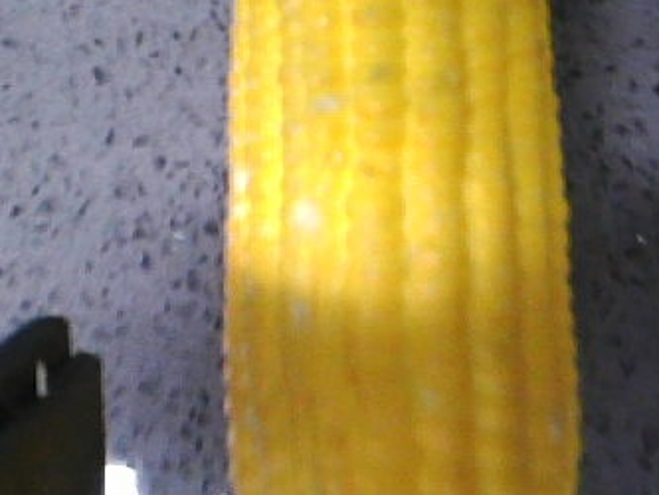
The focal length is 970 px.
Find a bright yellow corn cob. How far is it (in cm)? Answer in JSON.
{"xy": [404, 383], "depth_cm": 12.7}
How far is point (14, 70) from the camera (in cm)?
17.7
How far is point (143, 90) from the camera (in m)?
0.18
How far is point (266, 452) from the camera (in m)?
0.13
